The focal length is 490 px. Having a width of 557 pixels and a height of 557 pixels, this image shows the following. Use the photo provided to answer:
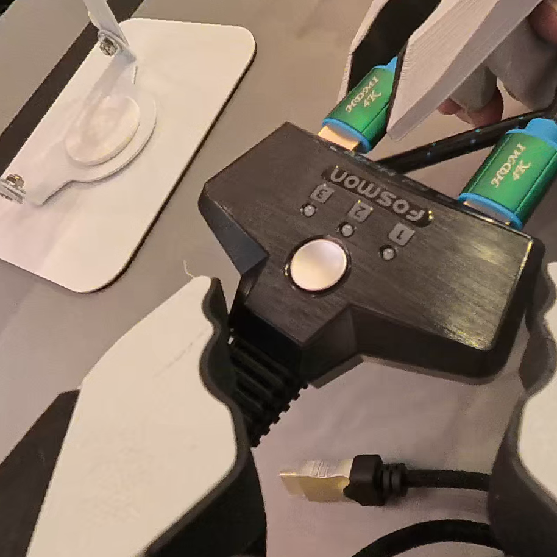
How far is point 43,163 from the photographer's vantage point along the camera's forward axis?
42.3cm

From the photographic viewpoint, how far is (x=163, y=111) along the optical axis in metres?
0.39

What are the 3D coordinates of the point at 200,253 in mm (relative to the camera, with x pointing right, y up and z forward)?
(-43, 14, 321)

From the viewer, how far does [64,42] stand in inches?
19.91

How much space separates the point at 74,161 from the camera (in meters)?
0.40

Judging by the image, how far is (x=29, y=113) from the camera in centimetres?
47.8

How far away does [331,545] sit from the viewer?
0.21 metres

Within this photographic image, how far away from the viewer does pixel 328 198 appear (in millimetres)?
134

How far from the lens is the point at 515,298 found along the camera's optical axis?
0.355 feet

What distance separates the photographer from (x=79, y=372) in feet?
1.06
